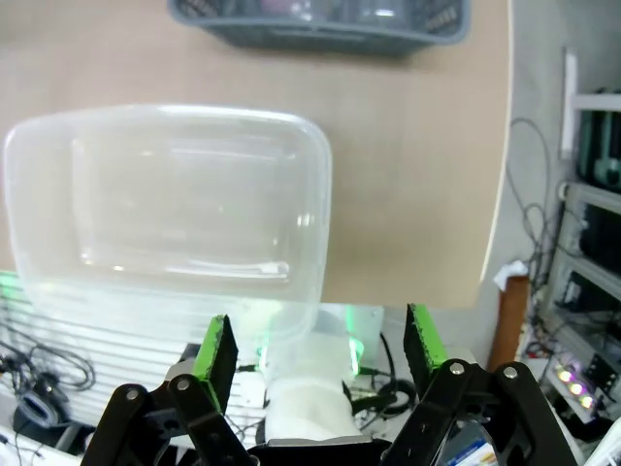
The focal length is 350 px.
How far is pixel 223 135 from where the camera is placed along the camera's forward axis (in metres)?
0.360

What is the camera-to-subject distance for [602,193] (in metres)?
1.060

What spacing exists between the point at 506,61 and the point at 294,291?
0.376 m

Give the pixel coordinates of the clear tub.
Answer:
(165, 204)

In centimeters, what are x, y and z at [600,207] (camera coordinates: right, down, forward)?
(117.8, -13.4, 111.0)

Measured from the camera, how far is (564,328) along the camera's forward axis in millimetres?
1147

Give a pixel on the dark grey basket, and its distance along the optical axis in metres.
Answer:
(321, 24), 0.219 metres

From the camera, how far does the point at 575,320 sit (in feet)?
3.972

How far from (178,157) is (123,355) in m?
0.462

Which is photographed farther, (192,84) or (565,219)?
(565,219)

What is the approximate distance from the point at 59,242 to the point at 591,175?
1.800 metres

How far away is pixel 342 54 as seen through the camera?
1.113 ft

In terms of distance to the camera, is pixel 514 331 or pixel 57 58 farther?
pixel 514 331

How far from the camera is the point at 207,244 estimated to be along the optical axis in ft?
1.296

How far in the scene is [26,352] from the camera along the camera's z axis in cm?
60.4

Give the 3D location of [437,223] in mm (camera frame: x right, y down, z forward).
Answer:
(143, -19, 395)

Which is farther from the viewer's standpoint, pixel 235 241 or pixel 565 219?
pixel 565 219

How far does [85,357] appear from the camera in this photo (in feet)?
1.992

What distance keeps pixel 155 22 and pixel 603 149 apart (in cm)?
163.6
